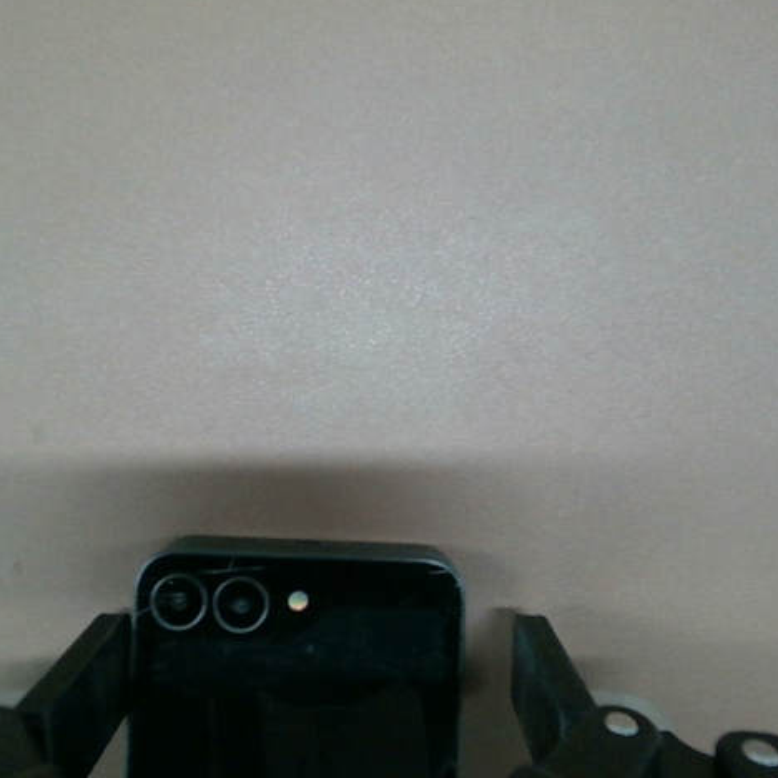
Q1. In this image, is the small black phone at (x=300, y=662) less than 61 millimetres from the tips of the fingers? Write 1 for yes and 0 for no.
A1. 1

